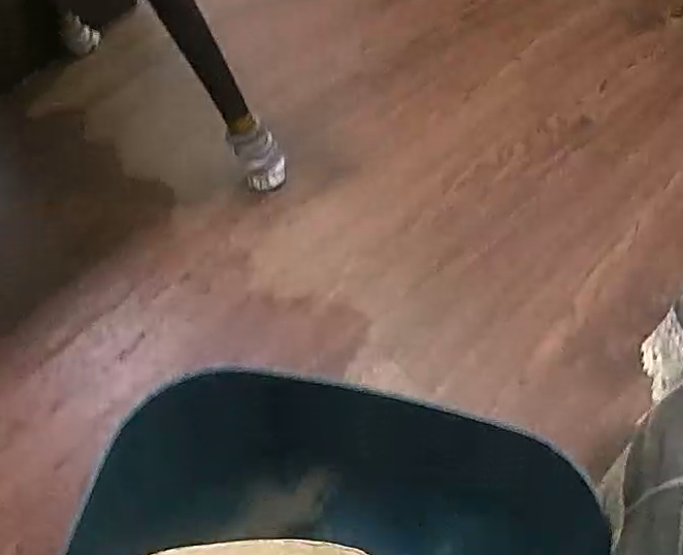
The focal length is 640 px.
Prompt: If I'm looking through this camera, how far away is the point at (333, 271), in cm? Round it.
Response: approximately 67 cm

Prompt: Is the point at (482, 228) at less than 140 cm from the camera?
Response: yes

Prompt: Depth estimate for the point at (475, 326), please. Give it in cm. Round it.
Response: approximately 62 cm

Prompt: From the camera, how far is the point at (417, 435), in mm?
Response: approximately 283 mm

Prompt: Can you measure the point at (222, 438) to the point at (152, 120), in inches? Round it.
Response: approximately 26 in

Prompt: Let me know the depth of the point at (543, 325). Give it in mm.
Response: approximately 621 mm

